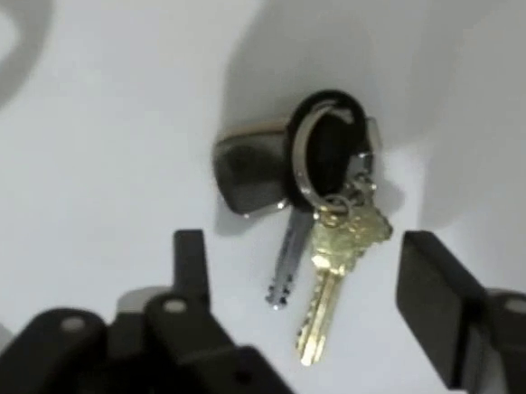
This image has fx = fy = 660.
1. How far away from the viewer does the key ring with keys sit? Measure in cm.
18.6 cm
